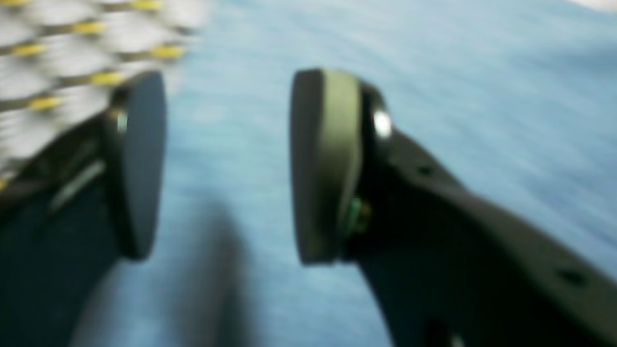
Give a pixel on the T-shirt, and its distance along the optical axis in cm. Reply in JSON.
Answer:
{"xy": [442, 73], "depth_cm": 19.7}

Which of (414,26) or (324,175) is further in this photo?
(414,26)

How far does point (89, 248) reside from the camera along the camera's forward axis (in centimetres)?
8.6

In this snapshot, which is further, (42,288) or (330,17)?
(330,17)

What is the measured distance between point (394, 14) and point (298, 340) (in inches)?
5.47

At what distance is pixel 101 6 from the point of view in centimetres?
18.8

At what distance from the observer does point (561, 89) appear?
0.201m

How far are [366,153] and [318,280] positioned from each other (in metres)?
0.092

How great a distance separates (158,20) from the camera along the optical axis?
0.622 feet

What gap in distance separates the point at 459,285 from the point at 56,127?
0.163 m

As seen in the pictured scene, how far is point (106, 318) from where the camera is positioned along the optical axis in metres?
0.160

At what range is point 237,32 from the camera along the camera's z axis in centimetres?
19.2

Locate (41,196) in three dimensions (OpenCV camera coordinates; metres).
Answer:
(-0.044, 0.004, 0.069)

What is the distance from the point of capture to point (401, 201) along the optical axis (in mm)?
87

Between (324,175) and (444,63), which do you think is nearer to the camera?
(324,175)

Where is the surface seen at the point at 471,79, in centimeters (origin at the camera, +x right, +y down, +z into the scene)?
(6.6, -4.0, 19.8)

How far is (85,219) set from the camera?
8.2 cm

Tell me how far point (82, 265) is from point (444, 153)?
0.144 meters
